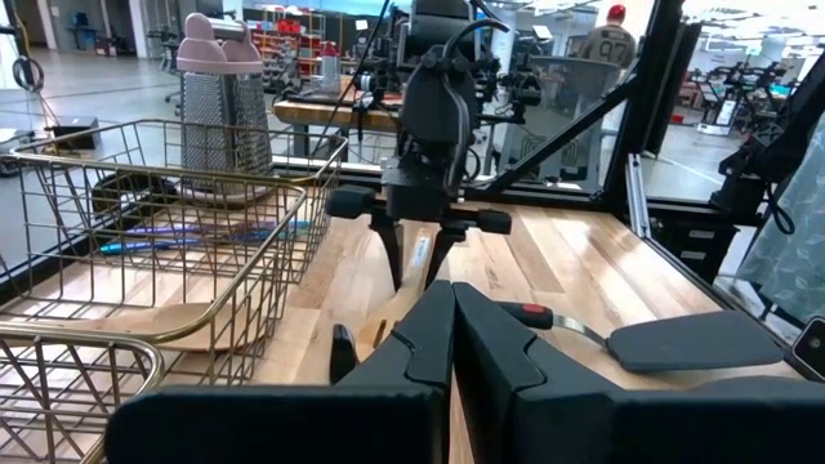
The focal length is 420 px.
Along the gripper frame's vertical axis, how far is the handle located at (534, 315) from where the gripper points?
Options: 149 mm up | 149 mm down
149 mm down
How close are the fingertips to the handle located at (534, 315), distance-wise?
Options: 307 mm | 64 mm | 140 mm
307 mm
